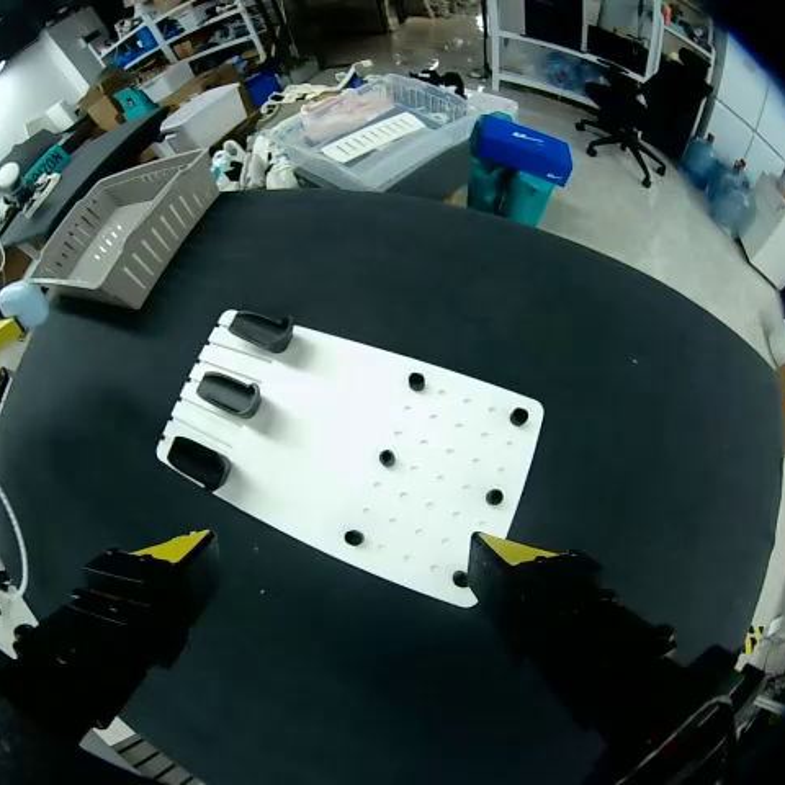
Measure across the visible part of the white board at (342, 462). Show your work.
Physical span ≈ 15.8 cm
Endpoints: (310, 544), (387, 351)
Apparent span = sqrt((387 - 310)^2 + (544 - 351)^2) = 208 px
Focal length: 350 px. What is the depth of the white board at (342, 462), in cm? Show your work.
Distance from the camera = focal length * physical span / apparent span = 350 * 15.8 / 208 = 26.6 cm
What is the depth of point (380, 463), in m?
0.244
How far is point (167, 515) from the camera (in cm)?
27.7
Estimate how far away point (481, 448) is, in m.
0.231
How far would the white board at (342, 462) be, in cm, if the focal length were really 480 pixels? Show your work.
Distance from the camera = focal length * physical span / apparent span = 480 * 15.8 / 208 = 36.5 cm
